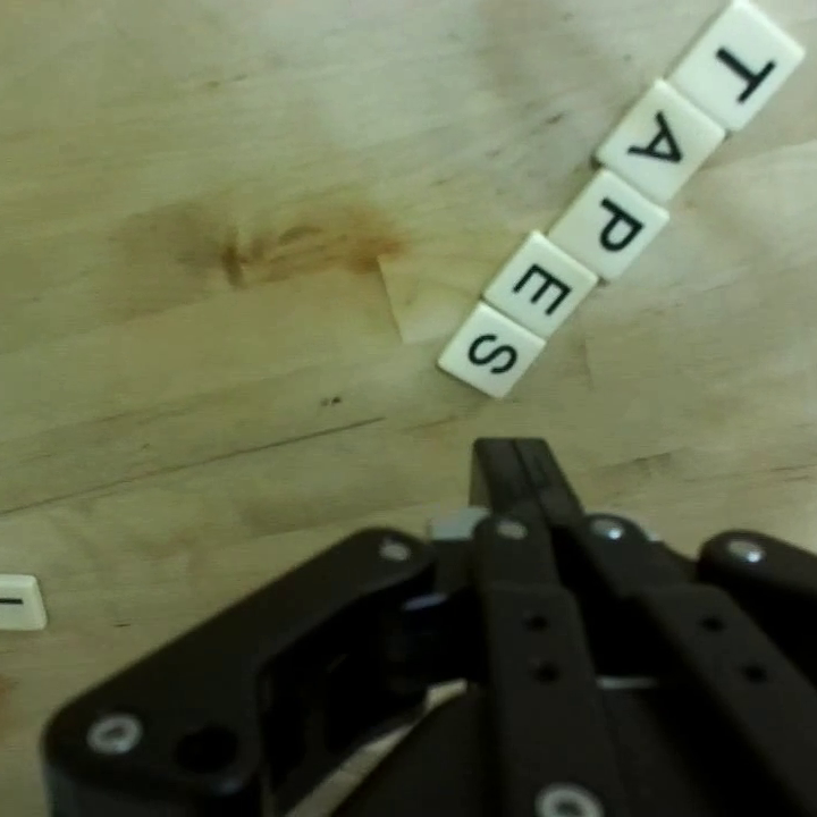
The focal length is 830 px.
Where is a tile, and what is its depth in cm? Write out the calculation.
Pixel: (664, 140)
Edge pixels: (626, 116), (694, 171)
Size in pixels = sqrt((694 - 626)^2 + (171 - 116)^2) = 87 px
Real size: about 1.9 cm
Depth = focal length * real size / size in pixels = 830 * 1.9 / 87 = 18.1 cm
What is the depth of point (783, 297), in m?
0.189
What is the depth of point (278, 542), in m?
0.231
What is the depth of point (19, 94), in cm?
17.2
